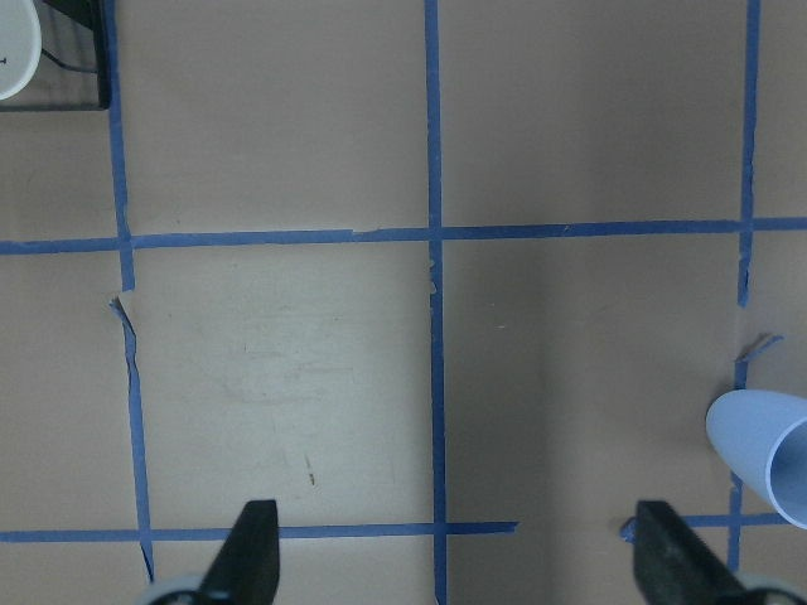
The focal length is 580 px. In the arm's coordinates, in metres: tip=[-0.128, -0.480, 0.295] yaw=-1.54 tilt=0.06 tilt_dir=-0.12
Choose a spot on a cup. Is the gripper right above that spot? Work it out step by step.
Cup: at (754, 427)
Where the gripper would land: (422, 357)
Error right in the picture: about 0.223 m
Error up in the picture: about -0.044 m
Picture right, in the arm's axes = (cos(yaw), sin(yaw)) = (cos(-1.54), sin(-1.54)) = (0.031, -1.000)
Picture up, in the arm's axes = (-sin(yaw), cos(yaw)) = (1.000, 0.031)
Move = error right * picture right + error up * picture up = 0.223 * (0.031, -1.000) + (-0.044) * (1.000, 0.031) = (-0.037, -0.224) m
Goal = tip + move = (-0.128, -0.480) + (-0.037, -0.224) = (-0.165, -0.704) m
Distance to move = sqrt((-0.037)^2 + (-0.224)^2) = 0.227 m
Lined up (within 0.02 m)? 0.227 >= 0.02, so no
